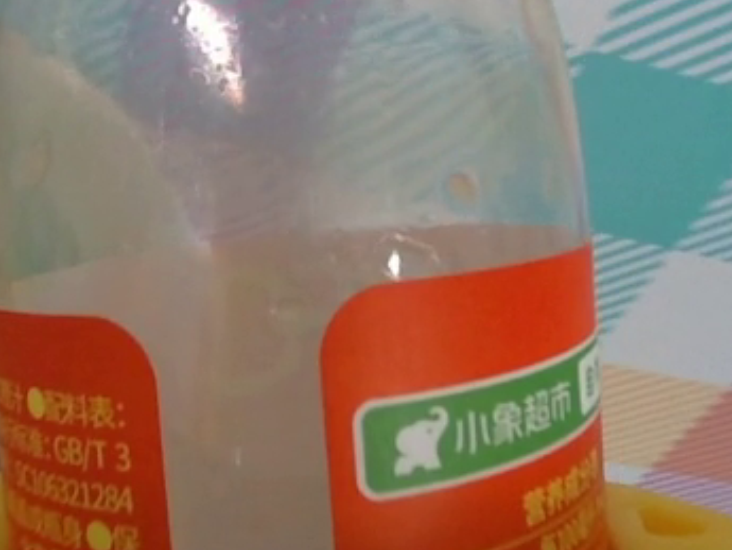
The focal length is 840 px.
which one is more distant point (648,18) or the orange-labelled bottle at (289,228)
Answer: point (648,18)
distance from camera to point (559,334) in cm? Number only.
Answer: 6.9
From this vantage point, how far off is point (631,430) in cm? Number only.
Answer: 50.6
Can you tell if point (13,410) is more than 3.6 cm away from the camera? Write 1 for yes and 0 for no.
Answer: 1
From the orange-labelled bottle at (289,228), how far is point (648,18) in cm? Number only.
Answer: 28.4
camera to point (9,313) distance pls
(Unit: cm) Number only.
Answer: 6.7
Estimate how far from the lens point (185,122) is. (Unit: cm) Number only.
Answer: 6.2
